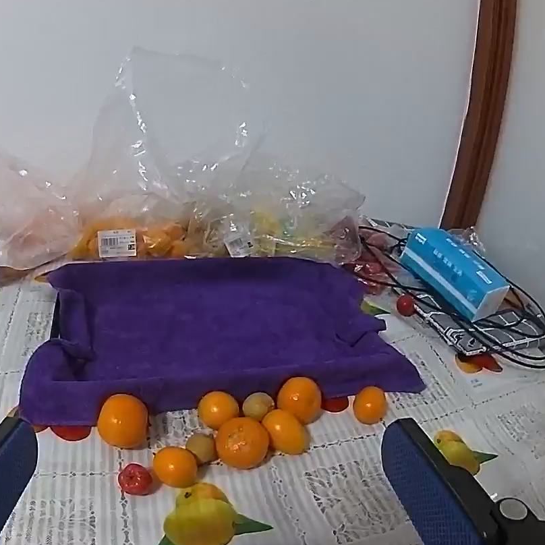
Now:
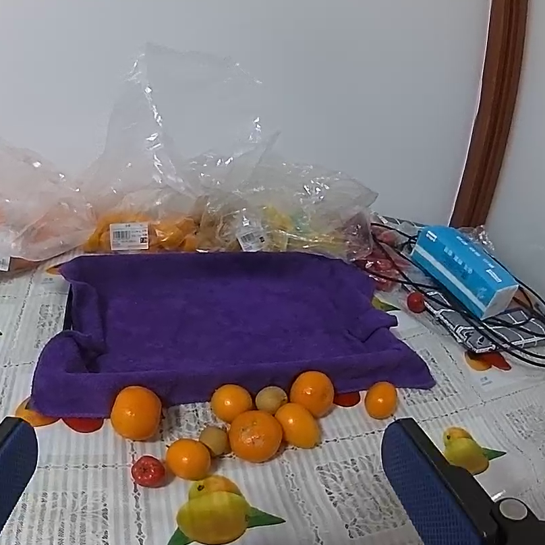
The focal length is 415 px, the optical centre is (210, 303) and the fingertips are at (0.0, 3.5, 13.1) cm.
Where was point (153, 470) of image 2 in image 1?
[139, 478]
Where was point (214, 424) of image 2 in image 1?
[201, 431]
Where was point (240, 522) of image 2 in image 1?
[227, 529]
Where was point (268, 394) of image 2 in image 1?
[255, 400]
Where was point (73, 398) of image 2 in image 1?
[60, 406]
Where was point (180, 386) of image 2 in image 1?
[167, 393]
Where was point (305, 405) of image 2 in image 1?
[293, 411]
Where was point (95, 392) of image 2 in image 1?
[82, 400]
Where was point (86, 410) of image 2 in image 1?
[73, 418]
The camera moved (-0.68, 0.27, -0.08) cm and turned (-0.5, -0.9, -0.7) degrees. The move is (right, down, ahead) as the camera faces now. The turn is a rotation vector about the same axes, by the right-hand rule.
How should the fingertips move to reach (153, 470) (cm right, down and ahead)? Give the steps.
Match in image 1: (139, 478)
Lens distortion: too large to triangulate
Estimated depth: about 28.6 cm
Right of the camera: about -4.2 cm
Down from the camera: about 12.3 cm
Offset = (right, down, depth) - fingertips = (-4.2, 12.3, 28.6) - (0.0, 3.5, 13.1) = (-4.2, 8.8, 15.5) cm
If I closed now, would that point be between the fingertips? no
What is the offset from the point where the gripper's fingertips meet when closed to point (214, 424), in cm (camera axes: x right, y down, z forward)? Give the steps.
Match in image 1: (201, 431)
Lens distortion: small
Without the rotation = (201, 431) rotated by (0.5, 0.9, 0.7) degrees = (206, 427)
Disparity in x = 206 - 214 = -8 px, too small to triangulate
Estimated depth: about 35.1 cm
Right of the camera: about 0.3 cm
Down from the camera: about 10.6 cm
Offset = (right, down, depth) - fingertips = (0.3, 10.6, 35.1) - (0.0, 3.5, 13.1) = (0.3, 7.1, 22.0) cm
If I closed now, would that point be between the fingertips? no
